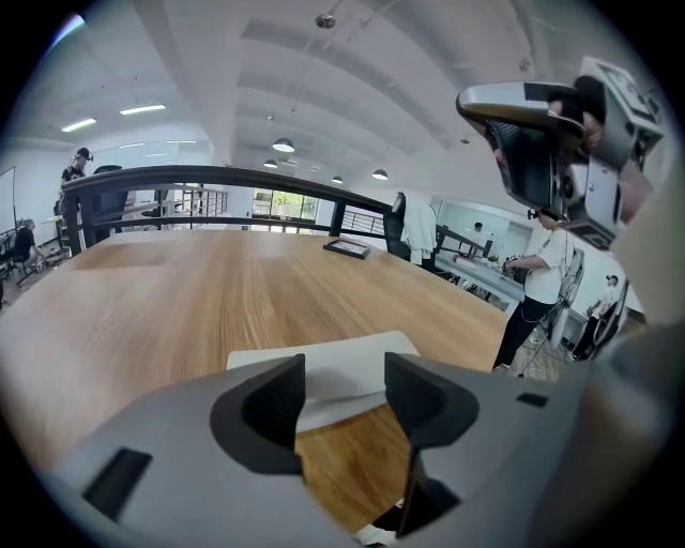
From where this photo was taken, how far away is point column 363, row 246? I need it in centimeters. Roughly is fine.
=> 73
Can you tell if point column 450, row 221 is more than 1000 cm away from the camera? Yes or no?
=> no
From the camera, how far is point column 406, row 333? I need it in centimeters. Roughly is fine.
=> 22
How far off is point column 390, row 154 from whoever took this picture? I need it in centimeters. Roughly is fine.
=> 492
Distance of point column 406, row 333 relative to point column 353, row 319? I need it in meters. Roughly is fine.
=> 0.08
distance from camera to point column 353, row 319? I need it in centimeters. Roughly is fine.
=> 23
